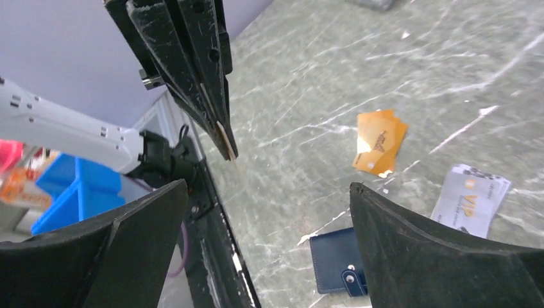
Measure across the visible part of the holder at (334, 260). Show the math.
Physical size ≈ 7.8 cm
Edges: (331, 232), (343, 291)
Size in the image = √((343 - 331)² + (291 - 232)²) = 60 px
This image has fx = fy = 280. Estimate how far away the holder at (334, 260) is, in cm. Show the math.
Depth = focal length × physical size / size in the image = 280 × 7.8 / 60 = 36.4 cm
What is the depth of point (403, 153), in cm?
39.4
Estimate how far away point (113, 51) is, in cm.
62.9
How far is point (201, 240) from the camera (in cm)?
52.7
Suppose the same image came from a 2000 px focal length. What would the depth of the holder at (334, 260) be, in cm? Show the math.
Depth = focal length × physical size / size in the image = 2000 × 7.8 / 60 = 260.0 cm
